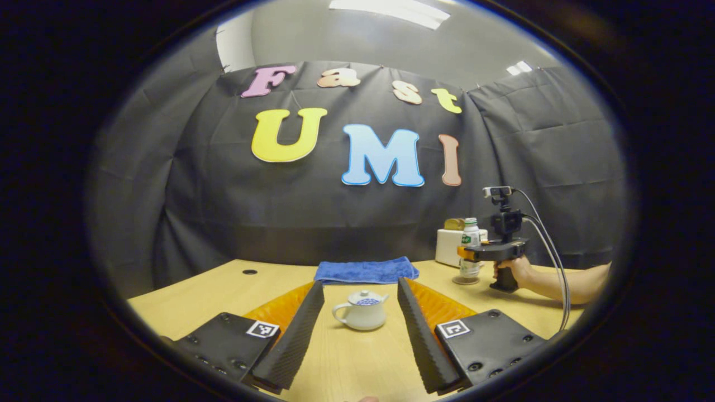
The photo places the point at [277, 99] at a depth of 74.1 centimeters.
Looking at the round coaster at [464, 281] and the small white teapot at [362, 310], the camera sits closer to the small white teapot.
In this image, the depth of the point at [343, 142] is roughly 75.8 centimeters.
